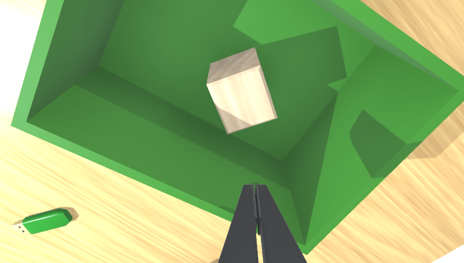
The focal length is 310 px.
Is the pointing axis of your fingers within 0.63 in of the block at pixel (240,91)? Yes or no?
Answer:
No.
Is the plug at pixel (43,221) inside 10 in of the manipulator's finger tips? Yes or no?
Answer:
Yes.
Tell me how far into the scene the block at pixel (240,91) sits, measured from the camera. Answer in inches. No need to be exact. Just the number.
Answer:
7
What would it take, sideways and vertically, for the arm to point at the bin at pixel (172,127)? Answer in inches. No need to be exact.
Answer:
left 2, then up 0
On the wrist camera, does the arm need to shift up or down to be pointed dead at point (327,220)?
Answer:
down
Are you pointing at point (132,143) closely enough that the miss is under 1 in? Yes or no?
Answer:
No.
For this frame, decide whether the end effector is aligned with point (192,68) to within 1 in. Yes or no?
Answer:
No.
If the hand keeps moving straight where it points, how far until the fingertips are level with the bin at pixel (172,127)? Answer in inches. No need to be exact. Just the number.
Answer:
2
